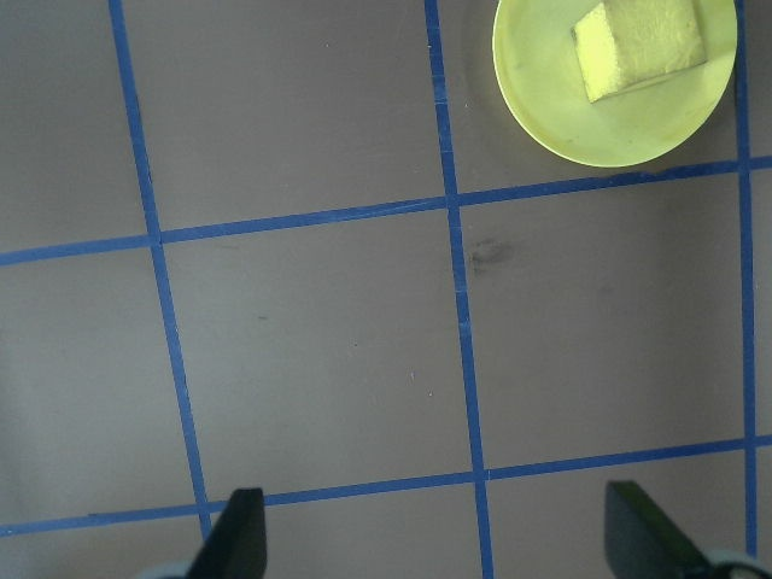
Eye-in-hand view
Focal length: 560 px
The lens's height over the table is 17.9 inches.
